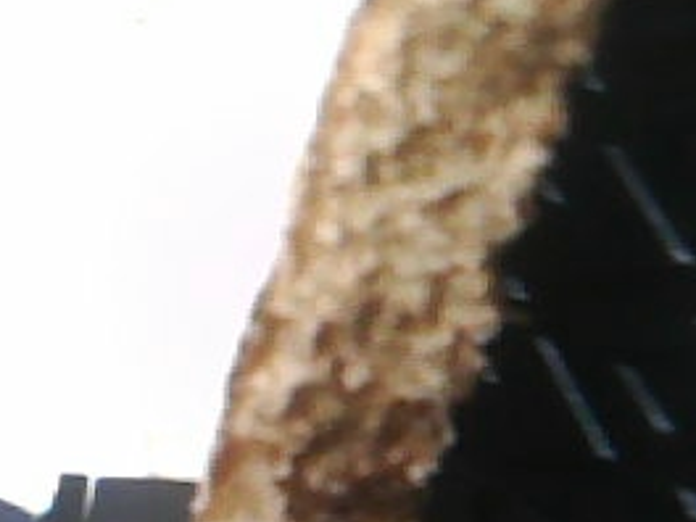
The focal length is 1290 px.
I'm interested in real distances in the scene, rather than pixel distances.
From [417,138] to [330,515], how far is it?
0.026 metres

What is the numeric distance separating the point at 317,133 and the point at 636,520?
82 millimetres

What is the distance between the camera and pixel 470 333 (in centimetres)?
7.9

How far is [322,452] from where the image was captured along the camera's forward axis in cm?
8.1

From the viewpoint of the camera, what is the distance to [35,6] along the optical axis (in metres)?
0.385

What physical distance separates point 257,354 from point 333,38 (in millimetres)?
92

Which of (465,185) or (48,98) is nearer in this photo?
(465,185)

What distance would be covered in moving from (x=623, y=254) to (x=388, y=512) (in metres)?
0.071

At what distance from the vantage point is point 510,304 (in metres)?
0.158

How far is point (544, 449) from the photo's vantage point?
15.3 cm

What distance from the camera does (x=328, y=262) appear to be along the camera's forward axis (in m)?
0.076

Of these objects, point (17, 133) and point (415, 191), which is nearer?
point (415, 191)

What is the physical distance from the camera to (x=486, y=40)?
2.82 inches

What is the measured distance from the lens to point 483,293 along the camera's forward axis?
0.078m

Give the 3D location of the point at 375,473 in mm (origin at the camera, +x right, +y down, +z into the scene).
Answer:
(2, 13, 82)

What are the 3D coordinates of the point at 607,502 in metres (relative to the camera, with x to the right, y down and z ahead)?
(0.029, 0.027, 0.145)

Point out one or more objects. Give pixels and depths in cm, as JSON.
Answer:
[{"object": "bread", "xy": [460, 220], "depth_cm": 7.6}]

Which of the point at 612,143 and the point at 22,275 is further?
the point at 22,275
